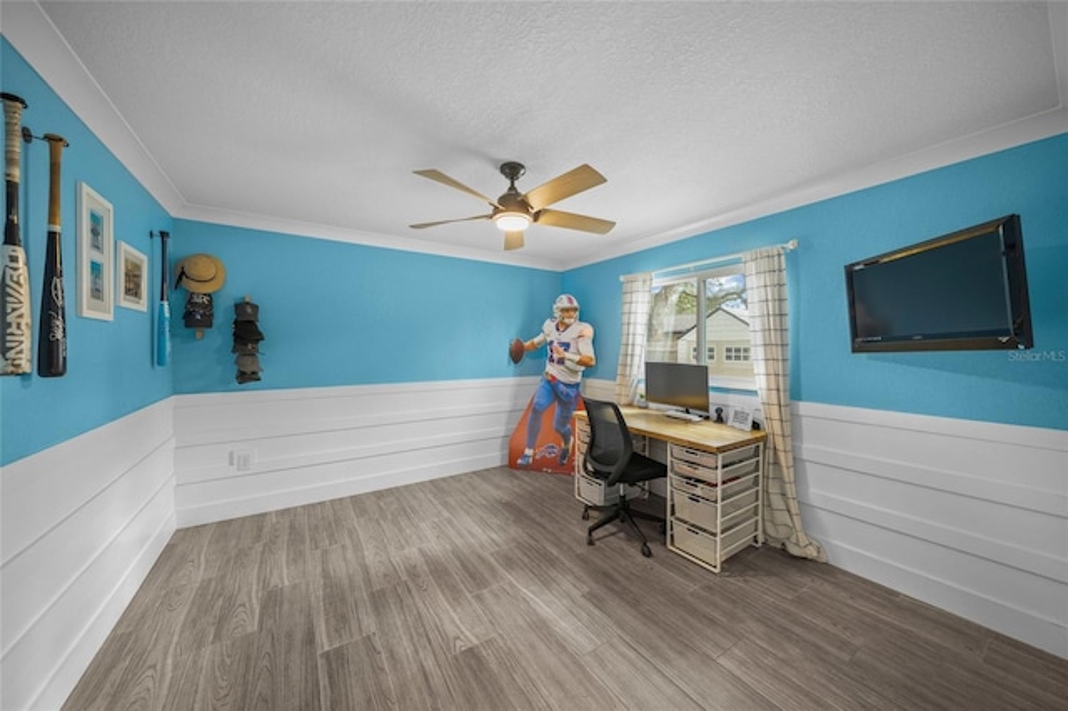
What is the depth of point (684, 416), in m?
3.00
